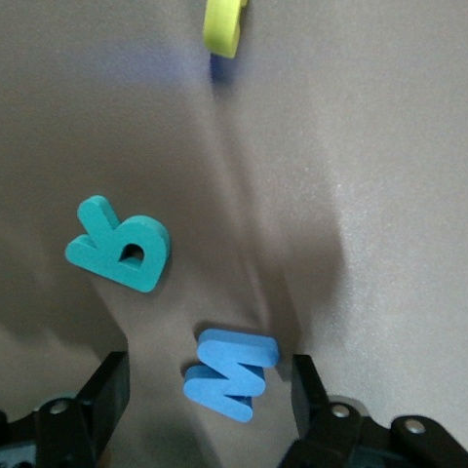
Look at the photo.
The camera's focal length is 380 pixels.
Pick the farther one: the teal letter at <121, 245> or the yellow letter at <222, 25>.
The teal letter
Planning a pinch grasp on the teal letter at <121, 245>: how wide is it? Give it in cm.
About 3 cm
